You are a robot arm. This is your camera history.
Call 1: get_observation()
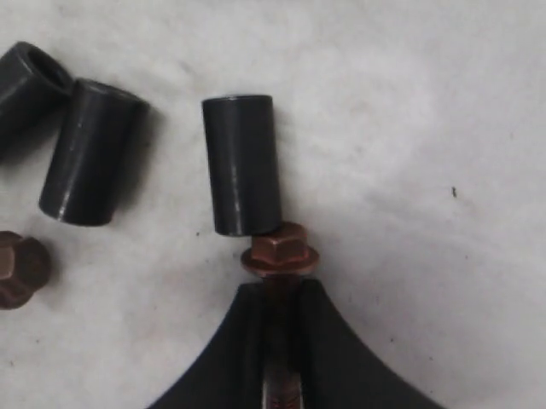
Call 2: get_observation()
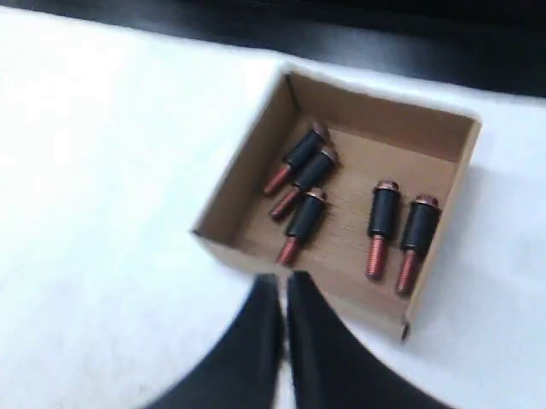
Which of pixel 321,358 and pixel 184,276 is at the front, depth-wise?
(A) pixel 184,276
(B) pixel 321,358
(B)
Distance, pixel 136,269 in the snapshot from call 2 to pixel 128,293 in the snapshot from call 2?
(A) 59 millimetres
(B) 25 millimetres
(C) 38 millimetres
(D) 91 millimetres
(B)
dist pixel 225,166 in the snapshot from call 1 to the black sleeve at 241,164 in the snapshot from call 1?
4 millimetres
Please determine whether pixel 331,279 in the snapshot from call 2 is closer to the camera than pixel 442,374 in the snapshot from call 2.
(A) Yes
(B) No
(B)
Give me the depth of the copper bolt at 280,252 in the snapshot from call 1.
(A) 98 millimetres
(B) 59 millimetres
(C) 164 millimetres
(A)
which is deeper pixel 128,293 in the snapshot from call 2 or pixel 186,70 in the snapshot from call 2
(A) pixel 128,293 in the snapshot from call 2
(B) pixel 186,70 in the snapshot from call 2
(B)
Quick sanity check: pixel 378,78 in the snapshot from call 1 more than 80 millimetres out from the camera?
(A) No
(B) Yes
(B)
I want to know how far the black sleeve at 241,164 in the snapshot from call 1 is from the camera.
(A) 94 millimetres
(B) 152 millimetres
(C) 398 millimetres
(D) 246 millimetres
(A)
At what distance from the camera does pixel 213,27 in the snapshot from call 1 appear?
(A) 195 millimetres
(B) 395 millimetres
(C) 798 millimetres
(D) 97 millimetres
(D)
